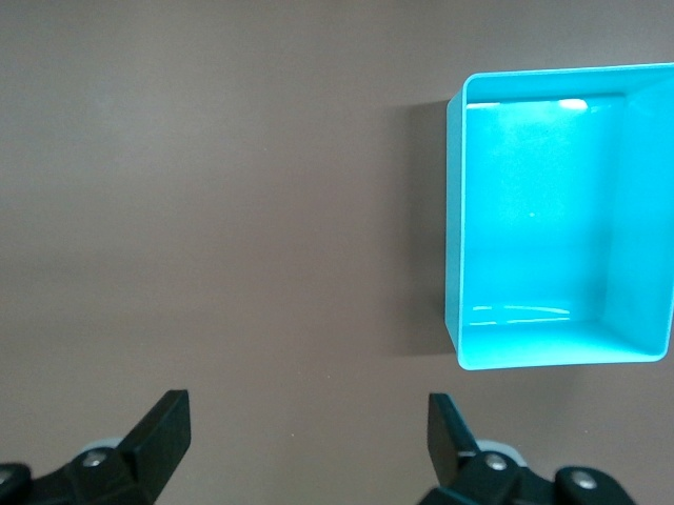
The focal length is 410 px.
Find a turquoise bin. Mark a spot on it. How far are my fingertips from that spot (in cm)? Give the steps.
Where the fingertips would meet: at (312, 402), depth: about 16.4 cm
Turquoise bin: at (455, 230), depth: about 47.1 cm
Ahead = object depth - fingertip depth = 47.1 - 16.4 = 30.7 cm
Right of the fingertips: about 14.5 cm
Down from the fingertips: about -8.7 cm
Straight-line distance = sqrt(ahead^2 + right^2 + down^2) = sqrt(30.7^2 + 14.5^2 + (-8.7)^2) = 35.0 cm
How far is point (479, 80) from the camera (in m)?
0.41
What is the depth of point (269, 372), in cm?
57.8
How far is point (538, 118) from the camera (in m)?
0.50
